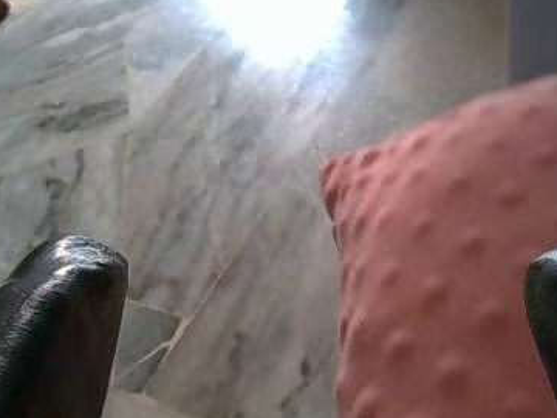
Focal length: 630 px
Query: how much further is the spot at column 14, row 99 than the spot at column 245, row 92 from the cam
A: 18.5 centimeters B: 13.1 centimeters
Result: A
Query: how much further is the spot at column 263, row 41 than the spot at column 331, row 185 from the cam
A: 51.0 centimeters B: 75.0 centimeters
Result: B
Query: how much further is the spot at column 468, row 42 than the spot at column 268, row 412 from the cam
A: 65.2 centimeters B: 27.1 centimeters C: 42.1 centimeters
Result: B
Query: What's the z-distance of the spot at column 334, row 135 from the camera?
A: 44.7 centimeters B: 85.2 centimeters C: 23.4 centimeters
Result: B
